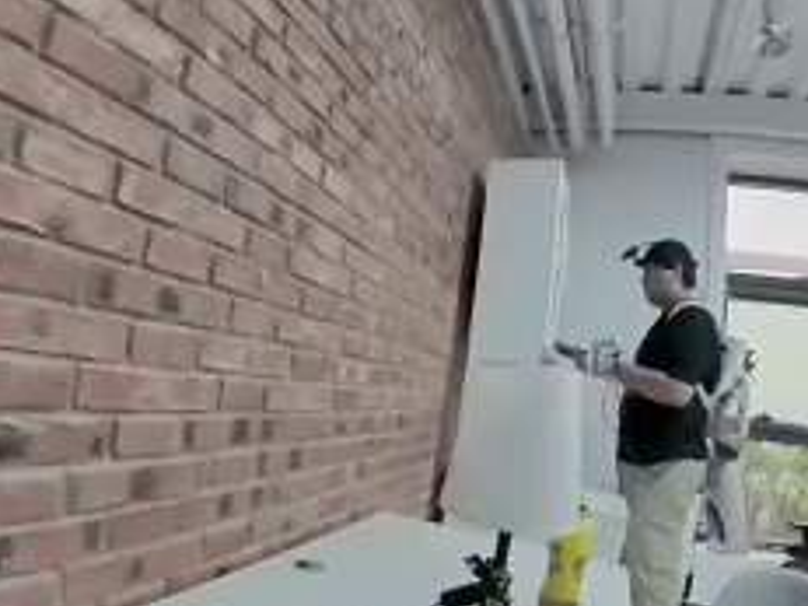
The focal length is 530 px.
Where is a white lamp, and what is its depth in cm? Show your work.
Position in the image: (519, 453)
Opposite edges: (442, 499), (578, 499)
Size in pixels = 578 - 442 = 136 px
Actual size ~ 14.9 cm
Distance from the camera = focal length * actual size / size in pixels = 530 * 14.9 / 136 = 58.1 cm
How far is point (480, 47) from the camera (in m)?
1.851
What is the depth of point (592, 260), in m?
2.963
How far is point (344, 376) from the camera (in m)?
1.136
